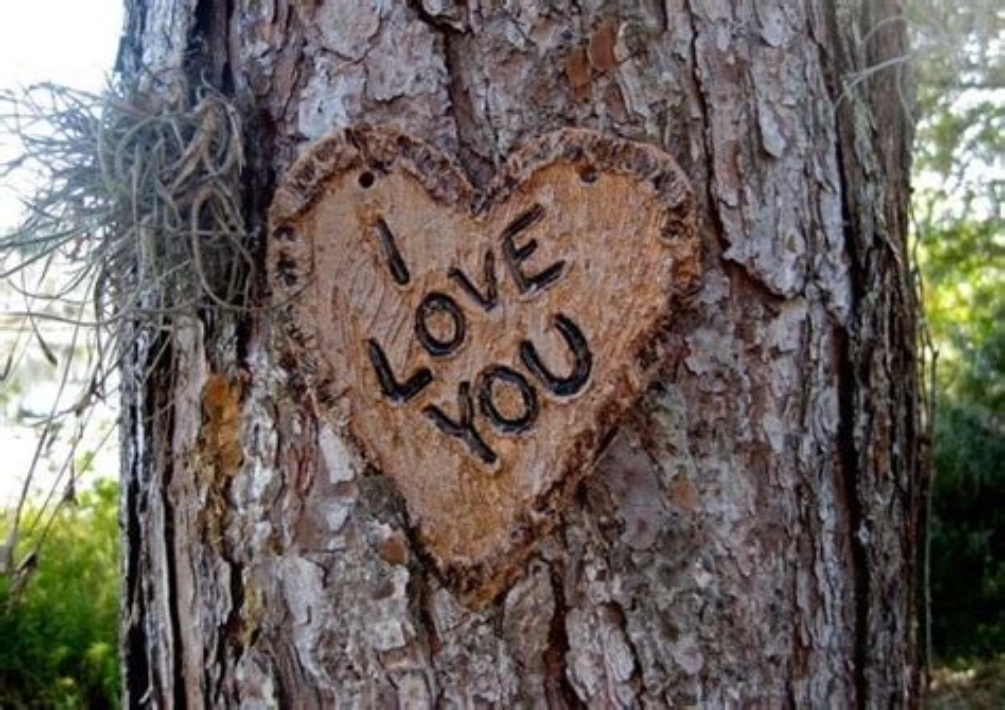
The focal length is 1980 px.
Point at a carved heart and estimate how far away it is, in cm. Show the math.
Pixel: (478, 321)
Edge pixels: (469, 600), (520, 151)
Size in pixels = √((520 - 469)² + (600 - 151)²) = 452 px
Real size ≈ 22.5 cm
Depth = focal length · real size / size in pixels = 1980 · 22.5 / 452 = 98.6 cm
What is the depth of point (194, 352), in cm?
106.4
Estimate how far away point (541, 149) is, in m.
0.983
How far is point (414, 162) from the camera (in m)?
0.996
